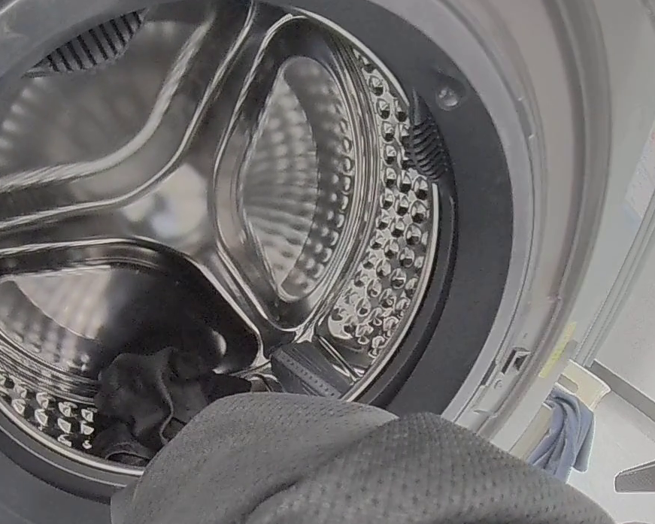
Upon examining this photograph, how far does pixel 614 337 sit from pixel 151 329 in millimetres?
2538

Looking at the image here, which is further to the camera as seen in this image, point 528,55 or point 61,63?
point 528,55

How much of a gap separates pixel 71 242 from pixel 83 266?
0.029m

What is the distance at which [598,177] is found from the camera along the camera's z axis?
22.7cm

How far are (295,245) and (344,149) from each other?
137 mm

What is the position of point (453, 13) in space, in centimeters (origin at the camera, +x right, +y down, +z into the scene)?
(4.6, -9.5, 13.6)

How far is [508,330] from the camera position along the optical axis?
0.243m

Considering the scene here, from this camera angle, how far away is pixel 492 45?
155 mm

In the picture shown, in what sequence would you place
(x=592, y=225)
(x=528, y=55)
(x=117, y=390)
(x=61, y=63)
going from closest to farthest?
(x=61, y=63), (x=528, y=55), (x=592, y=225), (x=117, y=390)

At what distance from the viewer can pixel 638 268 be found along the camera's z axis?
187.5 centimetres

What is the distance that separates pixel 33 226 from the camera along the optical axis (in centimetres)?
32.6

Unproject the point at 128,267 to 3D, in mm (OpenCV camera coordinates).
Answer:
(-210, -1, 390)

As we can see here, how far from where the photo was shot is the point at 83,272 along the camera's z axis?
1.206ft

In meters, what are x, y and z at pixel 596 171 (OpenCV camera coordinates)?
(0.169, -0.065, 0.224)

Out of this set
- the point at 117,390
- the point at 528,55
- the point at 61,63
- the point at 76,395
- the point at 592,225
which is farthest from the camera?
the point at 76,395

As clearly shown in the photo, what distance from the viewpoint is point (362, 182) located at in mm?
522

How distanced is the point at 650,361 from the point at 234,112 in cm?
250.7

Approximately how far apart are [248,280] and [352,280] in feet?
0.475

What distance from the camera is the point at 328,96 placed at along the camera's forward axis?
46.6 cm

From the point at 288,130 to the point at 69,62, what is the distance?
33.3 centimetres

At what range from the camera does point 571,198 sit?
22.6cm

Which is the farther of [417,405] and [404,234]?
[404,234]
